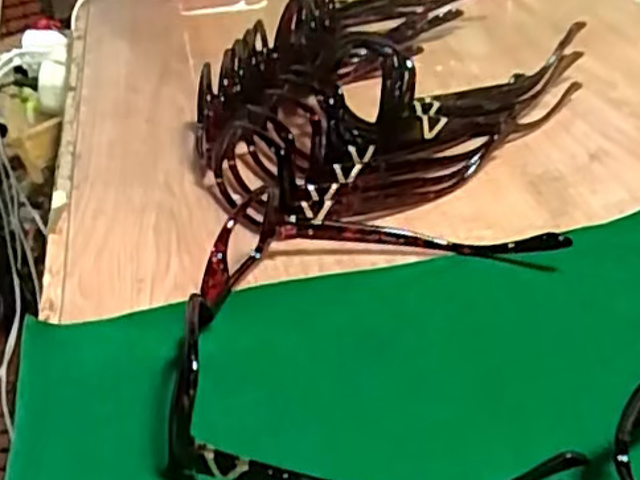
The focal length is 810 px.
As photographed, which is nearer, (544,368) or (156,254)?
(544,368)

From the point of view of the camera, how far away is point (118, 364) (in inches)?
13.52

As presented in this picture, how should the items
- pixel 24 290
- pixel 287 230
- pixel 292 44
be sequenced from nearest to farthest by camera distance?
1. pixel 287 230
2. pixel 292 44
3. pixel 24 290

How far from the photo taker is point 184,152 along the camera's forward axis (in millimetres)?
488

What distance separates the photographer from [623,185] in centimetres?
42.5

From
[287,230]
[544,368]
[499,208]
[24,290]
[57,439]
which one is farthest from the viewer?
[24,290]

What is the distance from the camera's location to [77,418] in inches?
12.50

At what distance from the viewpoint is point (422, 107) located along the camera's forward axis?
16.78 inches

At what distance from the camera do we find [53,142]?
0.730 meters

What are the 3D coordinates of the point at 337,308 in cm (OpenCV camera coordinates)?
(0.8, 3.0, 35.8)

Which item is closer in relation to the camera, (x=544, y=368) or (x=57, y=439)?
(x=57, y=439)

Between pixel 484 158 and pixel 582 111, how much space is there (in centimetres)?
8.8

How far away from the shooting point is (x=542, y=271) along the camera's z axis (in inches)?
14.50

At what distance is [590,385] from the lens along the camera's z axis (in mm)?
345

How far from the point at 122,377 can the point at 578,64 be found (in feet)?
1.119

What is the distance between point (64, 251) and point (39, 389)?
0.322 feet

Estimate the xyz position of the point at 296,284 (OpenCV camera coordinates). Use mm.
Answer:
(-11, 21, 373)

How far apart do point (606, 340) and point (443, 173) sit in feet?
0.419

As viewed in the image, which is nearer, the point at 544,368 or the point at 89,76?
the point at 544,368

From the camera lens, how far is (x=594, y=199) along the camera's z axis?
0.418 meters

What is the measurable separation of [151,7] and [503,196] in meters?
0.402

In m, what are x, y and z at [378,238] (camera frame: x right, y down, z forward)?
(0.028, -0.001, 0.390)

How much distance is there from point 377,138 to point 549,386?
0.536 ft
